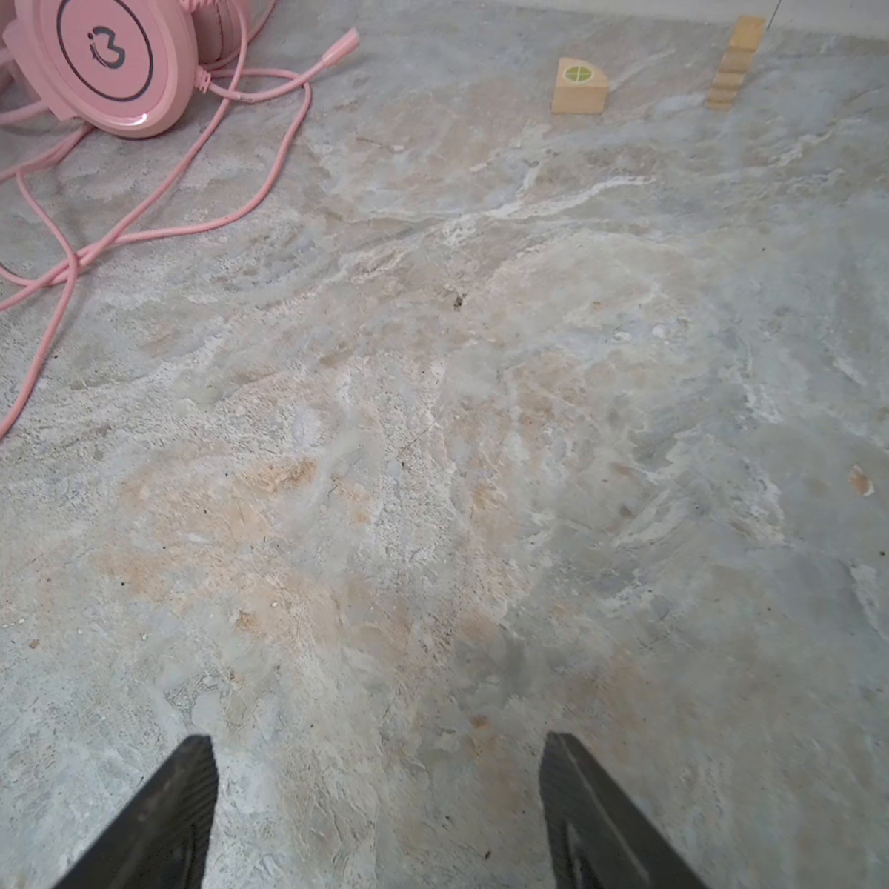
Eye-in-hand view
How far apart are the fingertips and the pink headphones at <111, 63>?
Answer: 39.6 cm
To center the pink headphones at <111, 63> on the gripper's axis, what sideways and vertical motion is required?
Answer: 15.8 cm to the left and 16.3 cm up
